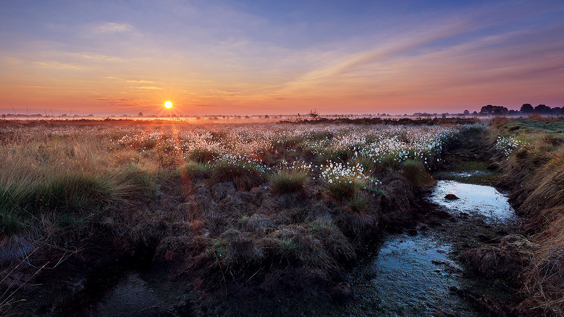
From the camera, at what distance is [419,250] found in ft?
17.2

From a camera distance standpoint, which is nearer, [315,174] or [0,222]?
[0,222]

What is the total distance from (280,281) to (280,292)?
186 millimetres

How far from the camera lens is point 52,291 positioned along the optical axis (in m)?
3.80

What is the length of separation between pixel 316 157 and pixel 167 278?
859cm

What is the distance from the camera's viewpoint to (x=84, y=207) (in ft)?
17.7

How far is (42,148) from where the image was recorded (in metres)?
7.87

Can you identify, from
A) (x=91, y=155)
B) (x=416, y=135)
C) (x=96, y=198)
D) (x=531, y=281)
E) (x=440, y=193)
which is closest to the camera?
(x=531, y=281)

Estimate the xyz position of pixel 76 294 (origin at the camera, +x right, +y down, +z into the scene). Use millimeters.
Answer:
(-2874, 1887, 3873)

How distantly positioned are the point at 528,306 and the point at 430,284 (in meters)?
1.10

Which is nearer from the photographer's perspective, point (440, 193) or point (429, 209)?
point (429, 209)

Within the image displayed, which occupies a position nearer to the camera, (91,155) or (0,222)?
(0,222)

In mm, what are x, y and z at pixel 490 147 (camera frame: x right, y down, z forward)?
(12849, -715, 16727)

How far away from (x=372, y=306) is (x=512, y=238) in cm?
355

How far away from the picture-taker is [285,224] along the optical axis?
5.54m

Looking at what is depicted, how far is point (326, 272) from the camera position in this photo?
4282 millimetres

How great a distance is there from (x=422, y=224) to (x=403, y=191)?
155 centimetres

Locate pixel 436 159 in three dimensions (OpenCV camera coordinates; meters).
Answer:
(7.02, 0.04, 12.36)

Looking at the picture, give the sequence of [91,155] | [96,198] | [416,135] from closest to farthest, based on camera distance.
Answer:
1. [96,198]
2. [91,155]
3. [416,135]

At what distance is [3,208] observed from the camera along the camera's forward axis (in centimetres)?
452

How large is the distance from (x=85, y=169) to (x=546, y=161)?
12.7 m

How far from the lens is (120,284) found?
4.19 metres

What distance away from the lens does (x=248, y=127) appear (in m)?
28.6
